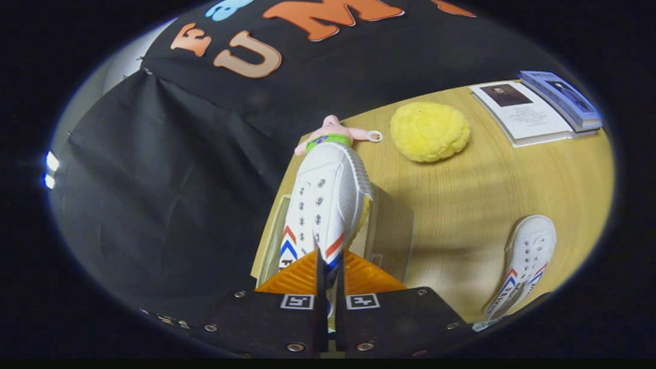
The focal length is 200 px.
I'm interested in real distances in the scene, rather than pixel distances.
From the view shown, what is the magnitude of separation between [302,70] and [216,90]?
447mm

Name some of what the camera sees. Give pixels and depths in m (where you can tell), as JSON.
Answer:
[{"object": "wooden table", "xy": [480, 194], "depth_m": 0.252}, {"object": "pink plush toy", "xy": [335, 132], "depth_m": 0.499}, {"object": "open storage box", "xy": [388, 230]}, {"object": "yellow fluffy ball", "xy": [430, 130], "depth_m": 0.296}, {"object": "white canvas shoe", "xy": [325, 200]}]

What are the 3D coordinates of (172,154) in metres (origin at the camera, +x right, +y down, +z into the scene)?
(-0.716, -0.157, 0.682)

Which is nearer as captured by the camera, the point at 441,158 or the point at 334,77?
the point at 441,158

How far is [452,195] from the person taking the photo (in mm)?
288

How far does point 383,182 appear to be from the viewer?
1.344ft

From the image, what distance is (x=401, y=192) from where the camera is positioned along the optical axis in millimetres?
367

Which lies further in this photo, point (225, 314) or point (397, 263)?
point (397, 263)

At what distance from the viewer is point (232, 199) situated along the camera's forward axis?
2.964 ft

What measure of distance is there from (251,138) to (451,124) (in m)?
0.907

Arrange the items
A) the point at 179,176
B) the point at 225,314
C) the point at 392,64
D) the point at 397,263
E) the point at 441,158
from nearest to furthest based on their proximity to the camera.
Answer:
1. the point at 225,314
2. the point at 397,263
3. the point at 441,158
4. the point at 392,64
5. the point at 179,176

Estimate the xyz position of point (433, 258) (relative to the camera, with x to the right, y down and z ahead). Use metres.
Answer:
(0.167, 0.134, 0.256)

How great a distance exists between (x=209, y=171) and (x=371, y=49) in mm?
897

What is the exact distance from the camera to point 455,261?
0.748 ft

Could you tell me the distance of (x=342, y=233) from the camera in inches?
4.79

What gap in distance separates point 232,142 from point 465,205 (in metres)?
1.004

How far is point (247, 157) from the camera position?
977 mm

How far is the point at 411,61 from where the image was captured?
46.2cm
